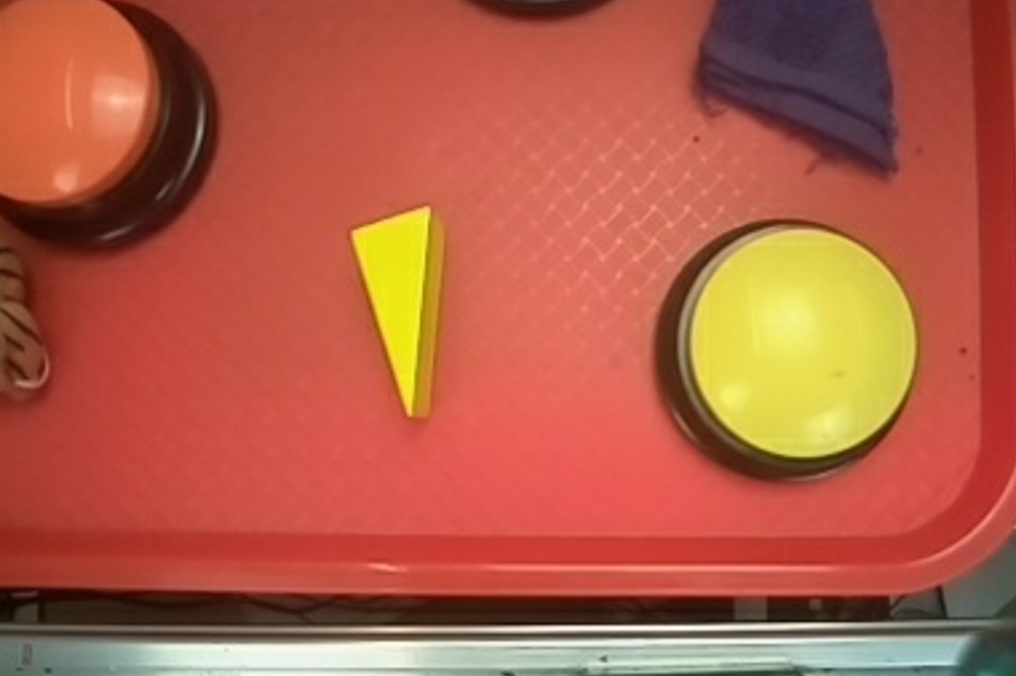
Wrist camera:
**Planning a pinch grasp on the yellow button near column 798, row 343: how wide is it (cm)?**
Looks like 7.1 centimetres.

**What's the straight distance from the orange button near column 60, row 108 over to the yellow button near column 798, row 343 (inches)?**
I'd say 9.4 inches.

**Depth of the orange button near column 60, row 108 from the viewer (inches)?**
Around 10.3 inches.

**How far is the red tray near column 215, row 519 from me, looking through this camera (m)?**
I'd estimate 0.288 metres.

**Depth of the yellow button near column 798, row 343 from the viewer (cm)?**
26.2 centimetres or so.

